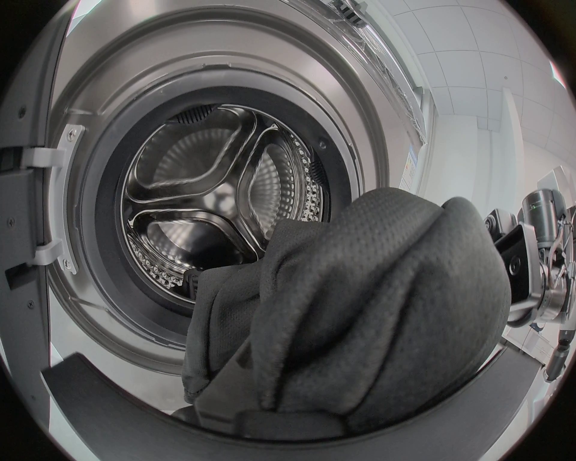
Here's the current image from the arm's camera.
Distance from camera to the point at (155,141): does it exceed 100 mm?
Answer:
yes
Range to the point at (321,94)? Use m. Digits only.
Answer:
0.132
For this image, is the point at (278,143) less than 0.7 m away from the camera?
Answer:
yes
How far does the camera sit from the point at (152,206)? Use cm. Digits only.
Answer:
30.6
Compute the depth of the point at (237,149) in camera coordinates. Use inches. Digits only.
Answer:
14.1
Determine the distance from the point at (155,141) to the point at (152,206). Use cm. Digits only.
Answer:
16.0
